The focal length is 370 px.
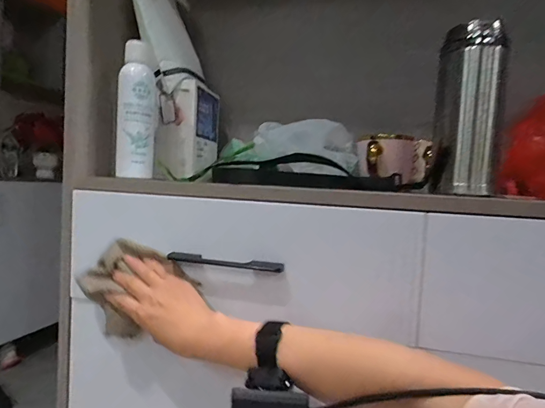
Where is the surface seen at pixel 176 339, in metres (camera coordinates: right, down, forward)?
(-0.105, 0.147, 0.403)

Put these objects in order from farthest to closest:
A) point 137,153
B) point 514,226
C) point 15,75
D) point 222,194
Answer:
1. point 15,75
2. point 137,153
3. point 222,194
4. point 514,226

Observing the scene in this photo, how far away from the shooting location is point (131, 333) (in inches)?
18.87

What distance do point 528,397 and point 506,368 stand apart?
167 mm

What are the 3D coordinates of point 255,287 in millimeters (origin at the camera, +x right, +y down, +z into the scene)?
(-22, 105, 462)

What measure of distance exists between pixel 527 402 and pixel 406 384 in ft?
0.263

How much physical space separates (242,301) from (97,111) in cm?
35.4

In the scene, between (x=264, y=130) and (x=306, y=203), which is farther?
(x=264, y=130)

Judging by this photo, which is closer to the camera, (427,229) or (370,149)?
(427,229)

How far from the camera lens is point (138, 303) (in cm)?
43.7

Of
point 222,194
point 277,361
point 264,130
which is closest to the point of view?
point 277,361

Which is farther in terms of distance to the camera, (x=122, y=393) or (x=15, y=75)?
(x=15, y=75)

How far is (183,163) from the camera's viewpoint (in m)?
0.612

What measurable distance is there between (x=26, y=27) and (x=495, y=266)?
2022mm

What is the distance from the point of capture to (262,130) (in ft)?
1.961

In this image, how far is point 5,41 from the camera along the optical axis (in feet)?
5.381

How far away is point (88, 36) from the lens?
52.7cm

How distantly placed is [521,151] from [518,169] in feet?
0.183

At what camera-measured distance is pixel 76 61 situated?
525 millimetres

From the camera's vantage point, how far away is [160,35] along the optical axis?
612 mm

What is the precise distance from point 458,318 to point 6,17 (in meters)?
2.042

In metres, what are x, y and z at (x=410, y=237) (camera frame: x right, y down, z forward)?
(0.156, 0.038, 0.420)

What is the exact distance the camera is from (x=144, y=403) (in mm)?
503
